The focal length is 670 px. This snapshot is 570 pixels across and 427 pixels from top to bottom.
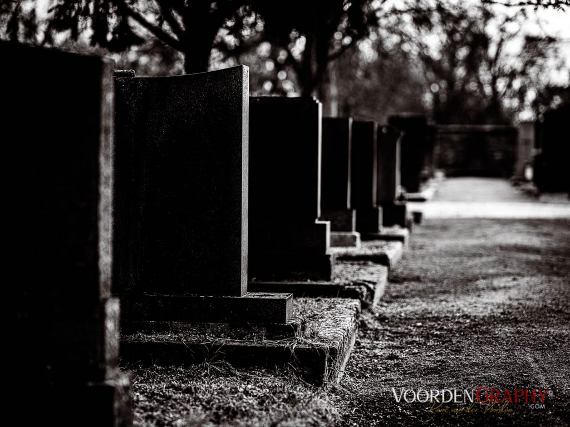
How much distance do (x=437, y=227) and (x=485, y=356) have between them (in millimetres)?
6912

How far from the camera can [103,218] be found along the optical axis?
2148 millimetres

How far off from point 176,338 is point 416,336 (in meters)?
1.68

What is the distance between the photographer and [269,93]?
1407cm

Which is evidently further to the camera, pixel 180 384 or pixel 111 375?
pixel 180 384

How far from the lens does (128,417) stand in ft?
7.22

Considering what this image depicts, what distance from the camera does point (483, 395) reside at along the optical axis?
309cm

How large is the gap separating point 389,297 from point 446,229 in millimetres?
5126

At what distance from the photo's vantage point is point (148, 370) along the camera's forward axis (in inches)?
122

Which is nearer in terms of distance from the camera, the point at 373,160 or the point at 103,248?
the point at 103,248

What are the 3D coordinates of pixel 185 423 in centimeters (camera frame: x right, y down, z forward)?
(-36, 77, 244)

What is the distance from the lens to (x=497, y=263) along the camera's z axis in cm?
694

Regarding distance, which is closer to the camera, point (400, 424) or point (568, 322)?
point (400, 424)

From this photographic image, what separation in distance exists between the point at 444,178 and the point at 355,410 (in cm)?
2574

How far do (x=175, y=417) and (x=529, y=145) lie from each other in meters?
27.1

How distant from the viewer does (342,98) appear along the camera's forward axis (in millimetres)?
20844

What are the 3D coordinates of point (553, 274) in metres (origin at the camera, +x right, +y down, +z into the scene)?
(2.53, 0.58, 6.27)

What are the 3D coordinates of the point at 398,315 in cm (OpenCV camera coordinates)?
(81, 73, 479)

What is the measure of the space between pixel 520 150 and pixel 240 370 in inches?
1061

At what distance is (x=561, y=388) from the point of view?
3139 mm

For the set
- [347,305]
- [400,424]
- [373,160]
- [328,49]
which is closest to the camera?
[400,424]

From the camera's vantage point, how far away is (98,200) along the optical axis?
2.13 m

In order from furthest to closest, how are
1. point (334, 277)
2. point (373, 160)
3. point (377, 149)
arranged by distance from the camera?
point (377, 149), point (373, 160), point (334, 277)
